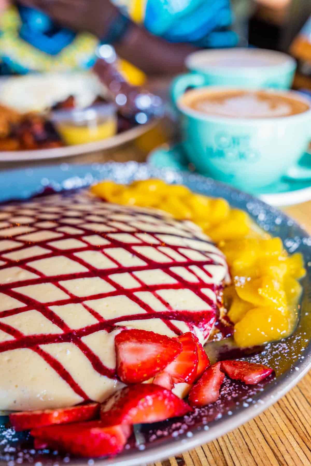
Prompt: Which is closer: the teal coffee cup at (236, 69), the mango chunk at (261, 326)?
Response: mango chunk

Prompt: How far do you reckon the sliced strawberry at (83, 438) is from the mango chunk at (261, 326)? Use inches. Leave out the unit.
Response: 5

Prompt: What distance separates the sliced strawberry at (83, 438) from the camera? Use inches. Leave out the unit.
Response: 11

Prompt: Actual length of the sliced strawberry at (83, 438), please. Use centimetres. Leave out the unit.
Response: 4

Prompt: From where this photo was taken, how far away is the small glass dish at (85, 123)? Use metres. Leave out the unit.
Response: 0.58

